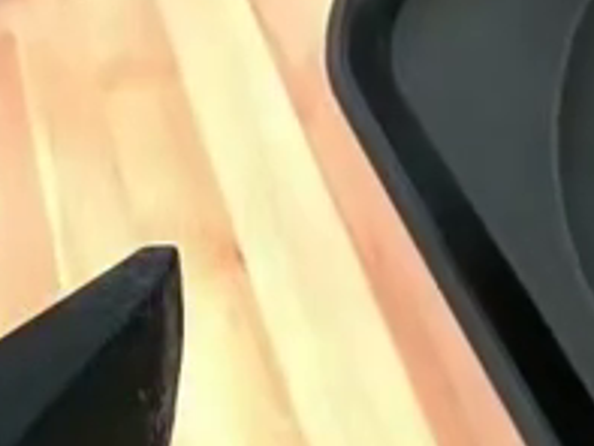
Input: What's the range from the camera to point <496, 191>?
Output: About 0.352 m from the camera.
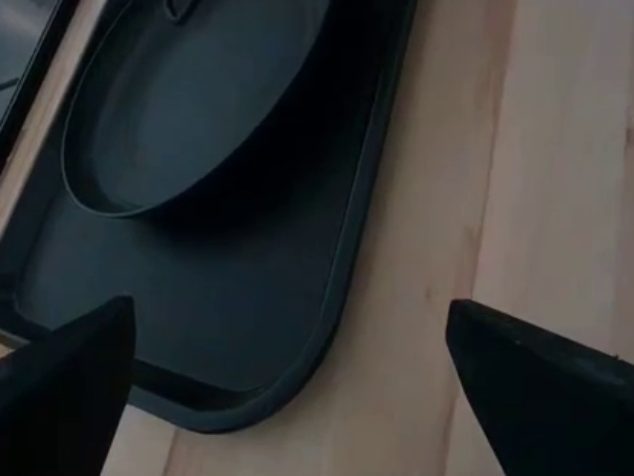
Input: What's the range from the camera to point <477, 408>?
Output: About 0.100 m from the camera.
